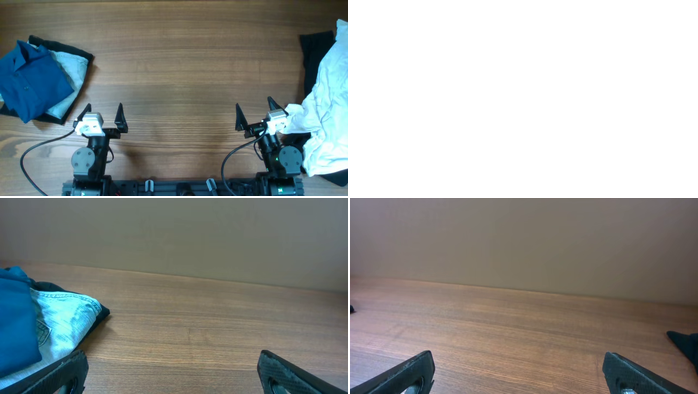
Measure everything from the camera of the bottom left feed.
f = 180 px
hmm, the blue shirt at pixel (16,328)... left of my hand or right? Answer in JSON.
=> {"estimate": "left"}
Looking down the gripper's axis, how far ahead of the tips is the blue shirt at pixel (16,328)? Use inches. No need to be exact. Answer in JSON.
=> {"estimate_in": 4}
